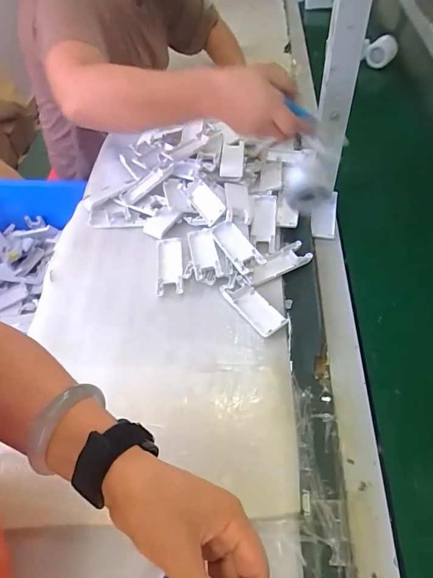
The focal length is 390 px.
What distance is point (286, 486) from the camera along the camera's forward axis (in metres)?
0.408

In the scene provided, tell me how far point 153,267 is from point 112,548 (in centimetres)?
36.7

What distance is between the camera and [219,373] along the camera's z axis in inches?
19.14

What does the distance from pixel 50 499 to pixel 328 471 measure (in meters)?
0.293

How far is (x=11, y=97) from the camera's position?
6.083 feet

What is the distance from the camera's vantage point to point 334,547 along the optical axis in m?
0.379

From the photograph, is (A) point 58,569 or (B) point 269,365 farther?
(B) point 269,365

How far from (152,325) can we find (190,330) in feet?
0.183

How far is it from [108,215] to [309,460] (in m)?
0.481

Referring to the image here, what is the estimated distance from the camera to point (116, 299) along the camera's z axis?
58.2 cm

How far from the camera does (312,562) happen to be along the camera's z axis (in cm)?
37.2

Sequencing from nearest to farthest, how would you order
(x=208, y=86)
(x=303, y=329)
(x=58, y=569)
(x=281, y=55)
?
(x=58, y=569) → (x=208, y=86) → (x=303, y=329) → (x=281, y=55)

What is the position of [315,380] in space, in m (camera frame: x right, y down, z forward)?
(0.122, 0.113, 0.485)

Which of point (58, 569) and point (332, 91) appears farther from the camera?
point (332, 91)

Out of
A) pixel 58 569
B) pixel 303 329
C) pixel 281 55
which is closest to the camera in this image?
pixel 58 569

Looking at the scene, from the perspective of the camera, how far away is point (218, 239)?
0.608m

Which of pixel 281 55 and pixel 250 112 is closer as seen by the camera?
pixel 250 112

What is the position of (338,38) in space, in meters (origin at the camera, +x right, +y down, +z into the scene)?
(0.160, -0.328, 0.516)

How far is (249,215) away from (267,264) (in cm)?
8.0

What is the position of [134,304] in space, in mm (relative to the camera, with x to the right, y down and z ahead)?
(-119, 23, 572)

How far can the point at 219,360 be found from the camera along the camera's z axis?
49.6 centimetres

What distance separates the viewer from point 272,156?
2.483 feet

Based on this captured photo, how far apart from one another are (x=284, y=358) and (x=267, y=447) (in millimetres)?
113
